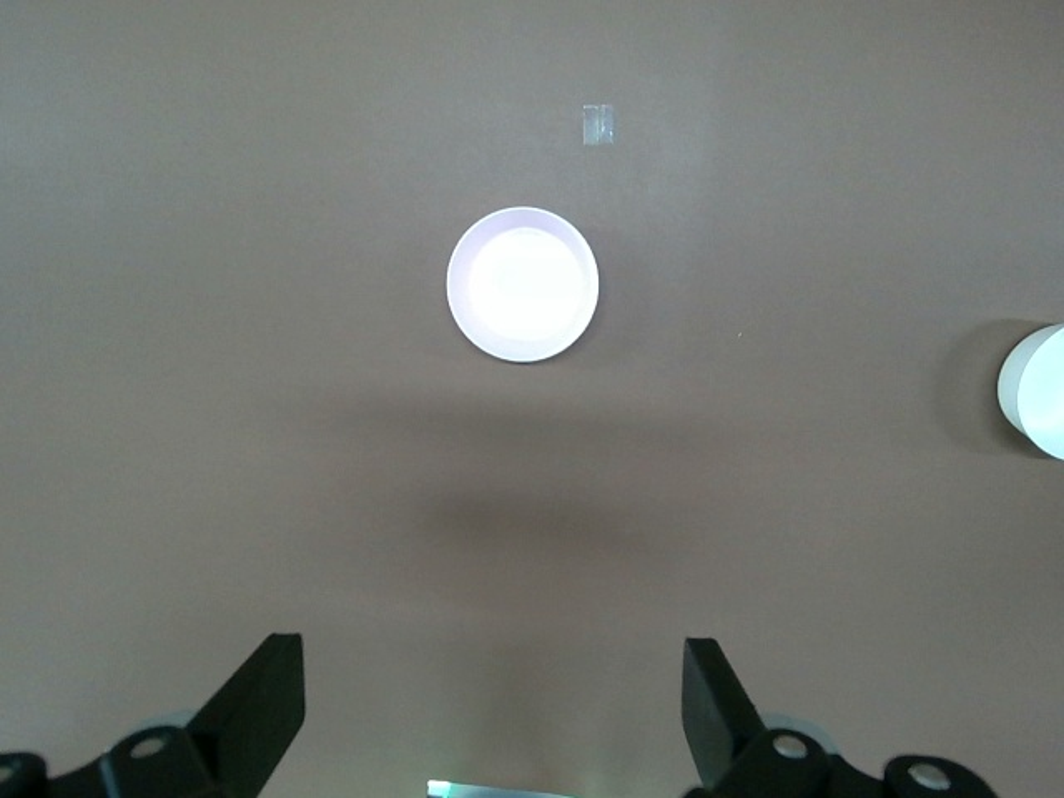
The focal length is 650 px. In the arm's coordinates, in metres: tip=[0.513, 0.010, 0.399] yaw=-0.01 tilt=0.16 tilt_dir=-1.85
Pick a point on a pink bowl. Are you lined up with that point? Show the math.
Pink bowl: at (521, 285)
Spot straight below the gripper: (544, 365)
Error right in the picture ≈ -0.019 m
Error up in the picture ≈ 0.070 m
Picture right, in the arm's axes = (cos(yaw), sin(yaw)) = (cos(-0.01), sin(-0.01)) = (1.000, -0.010)
Picture up, in the arm's axes = (-sin(yaw), cos(yaw)) = (0.010, 1.000)
Move = error right × picture right + error up × picture up = -0.019 × (1.000, -0.010) + 0.070 × (0.010, 1.000) = (-0.018, 0.070) m
Target = tip + move = (0.513, 0.010) + (-0.018, 0.070) = (0.495, 0.080) m
Length of the move = √((-0.018)² + 0.070²) = 0.072 m
Lined up (within 0.02 m)? 0.072 ≥ 0.02, so no
